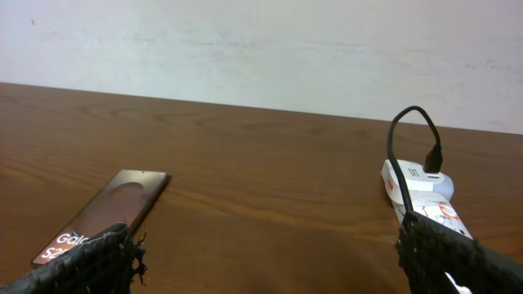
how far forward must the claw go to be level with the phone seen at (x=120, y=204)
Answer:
7.6 inches.
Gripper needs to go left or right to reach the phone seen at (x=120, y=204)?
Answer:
Left.
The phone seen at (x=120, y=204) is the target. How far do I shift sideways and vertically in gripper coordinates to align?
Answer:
6.8 inches to the left and 5.1 inches down.
